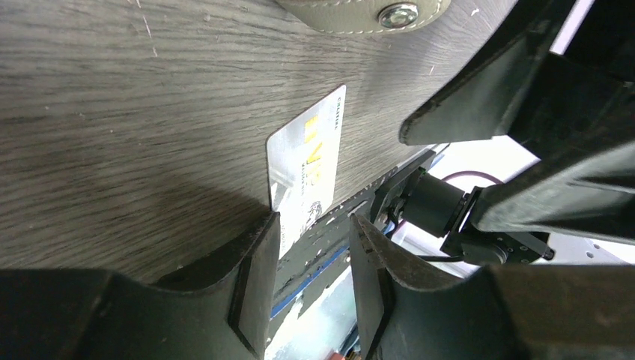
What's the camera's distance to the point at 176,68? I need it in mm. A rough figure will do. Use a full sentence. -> The distance from the camera to the point at 176,68 is 75 mm.
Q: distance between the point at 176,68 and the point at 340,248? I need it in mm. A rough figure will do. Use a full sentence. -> The distance separating the point at 176,68 and the point at 340,248 is roughly 232 mm.
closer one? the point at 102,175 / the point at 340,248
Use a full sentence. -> Between the point at 102,175 and the point at 340,248, the one closer to the camera is the point at 102,175.
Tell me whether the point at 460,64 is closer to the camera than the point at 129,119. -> No.
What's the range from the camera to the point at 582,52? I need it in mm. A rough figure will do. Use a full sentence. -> The range from the camera to the point at 582,52 is 160 mm.
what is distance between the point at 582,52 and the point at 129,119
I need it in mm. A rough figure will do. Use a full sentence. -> A straight line from the point at 582,52 to the point at 129,119 would be 203 mm long.
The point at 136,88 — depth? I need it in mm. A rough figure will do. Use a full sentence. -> Looking through the camera, the point at 136,88 is about 69 mm away.
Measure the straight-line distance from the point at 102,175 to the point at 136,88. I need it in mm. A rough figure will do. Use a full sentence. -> The vector from the point at 102,175 to the point at 136,88 has a length of 21 mm.
